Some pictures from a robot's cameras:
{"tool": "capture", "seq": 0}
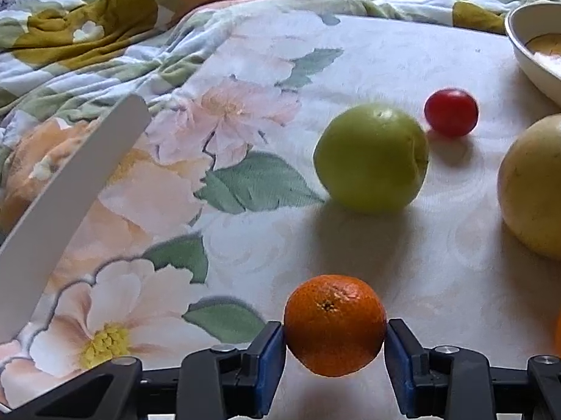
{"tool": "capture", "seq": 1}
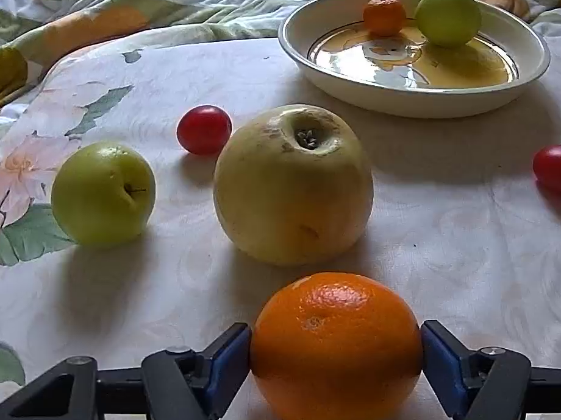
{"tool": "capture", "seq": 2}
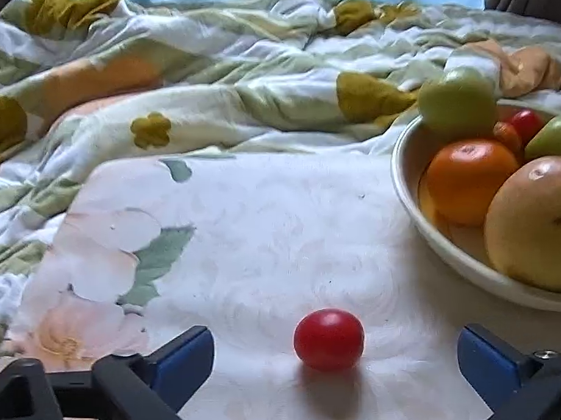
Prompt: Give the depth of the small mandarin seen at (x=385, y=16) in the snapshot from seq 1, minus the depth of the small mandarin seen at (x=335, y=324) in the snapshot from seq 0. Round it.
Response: 20 centimetres

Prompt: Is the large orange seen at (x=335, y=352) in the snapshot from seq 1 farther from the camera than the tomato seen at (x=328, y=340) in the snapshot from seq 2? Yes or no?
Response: no

